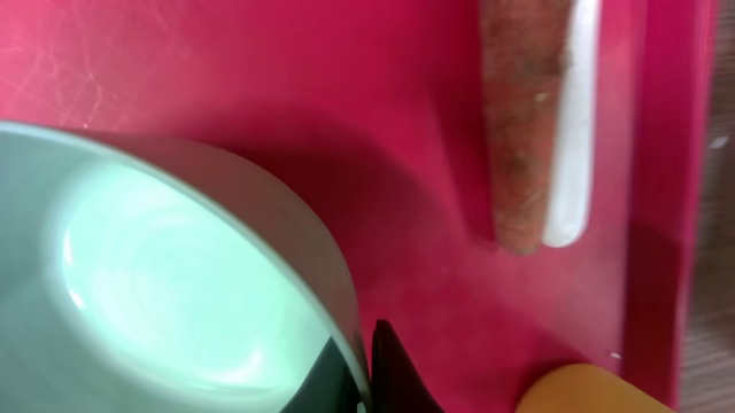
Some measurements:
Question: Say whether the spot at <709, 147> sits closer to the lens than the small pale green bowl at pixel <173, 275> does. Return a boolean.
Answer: false

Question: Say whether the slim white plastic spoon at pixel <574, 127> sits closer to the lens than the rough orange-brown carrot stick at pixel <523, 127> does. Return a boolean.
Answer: false

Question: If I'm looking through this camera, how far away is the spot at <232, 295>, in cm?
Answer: 11.6 cm

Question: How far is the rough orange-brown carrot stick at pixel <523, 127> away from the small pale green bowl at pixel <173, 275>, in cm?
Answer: 11.7 cm

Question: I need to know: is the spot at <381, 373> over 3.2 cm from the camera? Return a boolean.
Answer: true

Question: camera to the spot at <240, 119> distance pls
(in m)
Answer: 0.119 m

